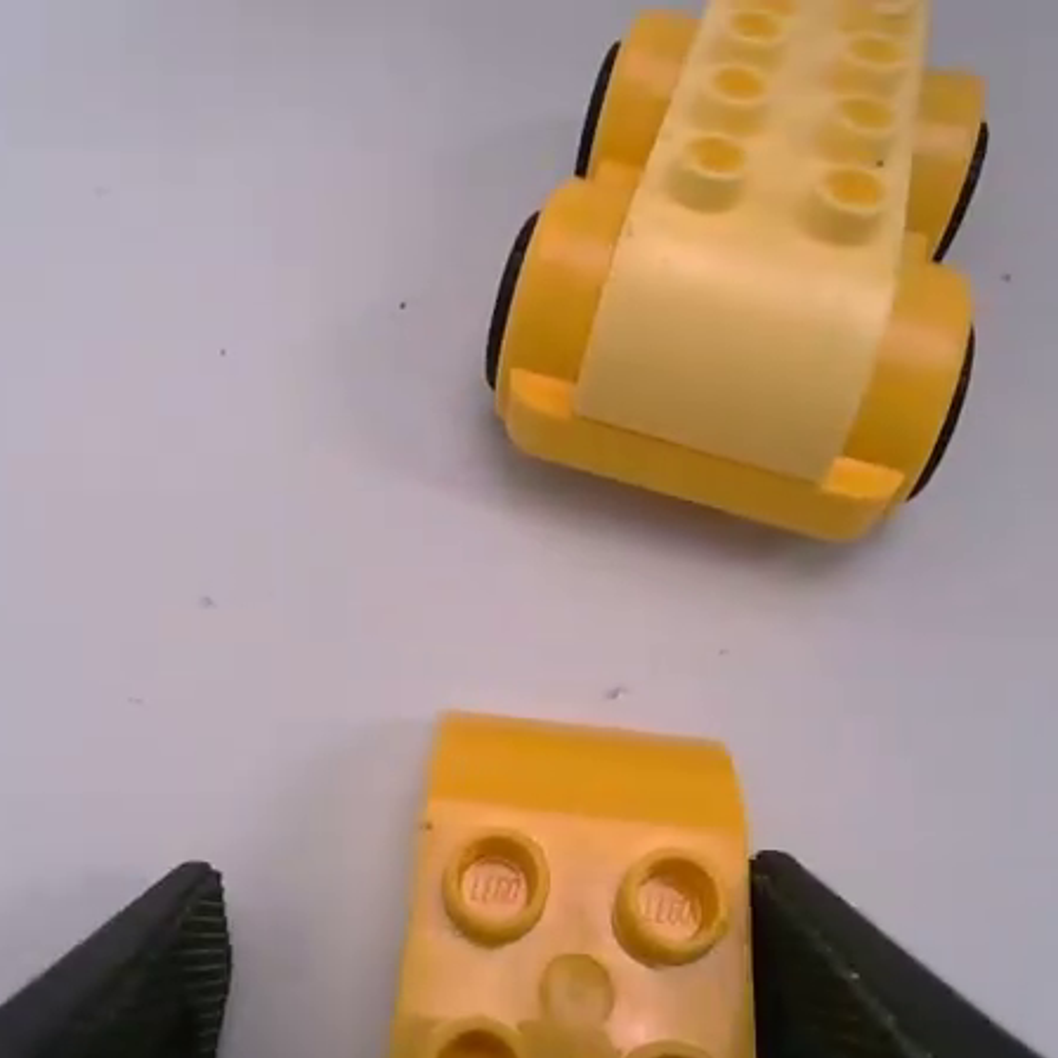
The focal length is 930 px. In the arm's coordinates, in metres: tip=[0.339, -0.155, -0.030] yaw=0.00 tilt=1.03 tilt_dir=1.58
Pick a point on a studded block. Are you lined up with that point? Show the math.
Studded block: pixel (579, 924)
Going straight down, the gripper lands at: (485, 910)
Gap right in the picture ~ 0.009 m
Gap up in the picture ~ -0.003 m
Picture right, in the arm's axes = (cos(yaw), sin(yaw)) = (cos(0.00), sin(0.00)) = (1.000, 0.000)
Picture up, in the arm's axes = (-sin(yaw), cos(yaw)) = (0.000, 1.000)
Move = gap right * picture right + gap up * picture up = 0.009 * (1.000, 0.000) + (-0.003) * (0.000, 1.000) = (0.009, -0.003) m
Target = tip + move = (0.339, -0.155) + (0.009, -0.003) = (0.348, -0.158) m
Distance to move = sqrt(0.009**2 + (-0.003)**2) = 0.009 m
Lined up (within 0.02 m)? 0.009 < 0.02, so yes
